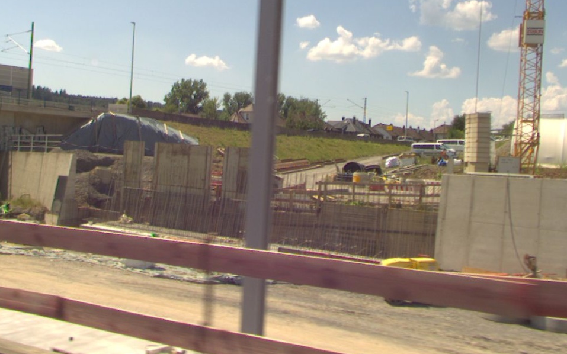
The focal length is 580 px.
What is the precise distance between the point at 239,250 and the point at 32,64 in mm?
41242

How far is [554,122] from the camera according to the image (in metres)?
55.8

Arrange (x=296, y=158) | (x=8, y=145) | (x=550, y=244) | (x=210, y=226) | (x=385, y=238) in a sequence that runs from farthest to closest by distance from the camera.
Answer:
(x=296, y=158)
(x=8, y=145)
(x=210, y=226)
(x=385, y=238)
(x=550, y=244)

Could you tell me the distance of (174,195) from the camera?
35166 mm

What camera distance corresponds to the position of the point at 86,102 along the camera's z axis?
167 feet

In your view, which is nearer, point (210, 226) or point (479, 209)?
point (479, 209)

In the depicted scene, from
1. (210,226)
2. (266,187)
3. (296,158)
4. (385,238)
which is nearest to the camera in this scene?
(266,187)

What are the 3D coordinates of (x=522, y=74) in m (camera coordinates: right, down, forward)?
(15.86, -6.66, 40.66)

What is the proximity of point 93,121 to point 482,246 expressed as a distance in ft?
119

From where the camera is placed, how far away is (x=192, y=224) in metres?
34.5

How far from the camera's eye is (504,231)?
2555 centimetres

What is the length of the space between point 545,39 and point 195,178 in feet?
80.0

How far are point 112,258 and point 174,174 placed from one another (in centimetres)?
1349

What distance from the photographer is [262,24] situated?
21.6 feet

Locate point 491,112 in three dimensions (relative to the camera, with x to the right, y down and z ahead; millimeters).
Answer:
(13477, -4125, 39675)

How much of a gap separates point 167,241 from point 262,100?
83.5 ft

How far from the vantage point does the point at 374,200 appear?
122ft

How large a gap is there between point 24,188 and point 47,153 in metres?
3.54

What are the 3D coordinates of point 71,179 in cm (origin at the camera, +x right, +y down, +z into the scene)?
(-1385, 18, 3667)

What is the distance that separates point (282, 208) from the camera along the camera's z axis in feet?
112

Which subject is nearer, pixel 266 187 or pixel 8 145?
pixel 266 187

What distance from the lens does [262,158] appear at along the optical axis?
21.7ft

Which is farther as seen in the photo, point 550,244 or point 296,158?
point 296,158
